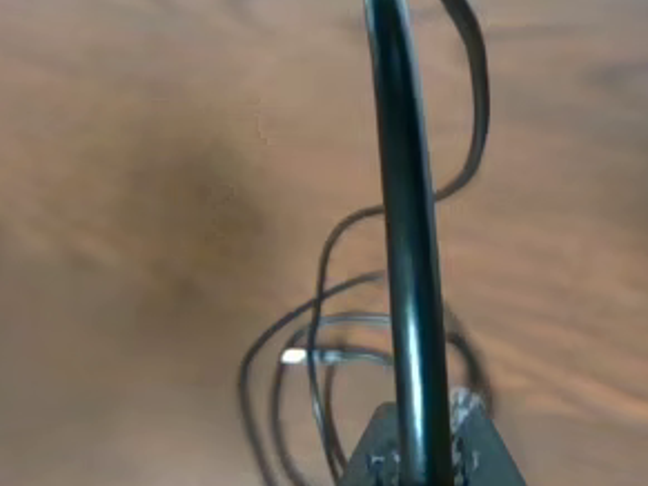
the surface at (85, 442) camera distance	48 centimeters
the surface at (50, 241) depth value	55 centimeters
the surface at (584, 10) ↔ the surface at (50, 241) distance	44 centimeters
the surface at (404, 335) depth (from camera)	8 centimeters
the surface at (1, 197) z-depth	57 centimeters
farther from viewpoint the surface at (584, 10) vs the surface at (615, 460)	The surface at (584, 10)
